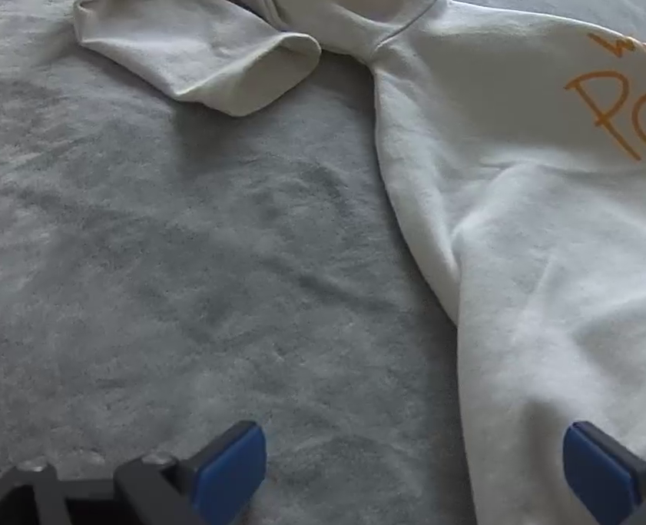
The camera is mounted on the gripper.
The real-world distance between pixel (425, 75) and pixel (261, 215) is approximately 5.1in.
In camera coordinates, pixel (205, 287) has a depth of 7.7in.
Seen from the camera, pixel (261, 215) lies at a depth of 8.8in.
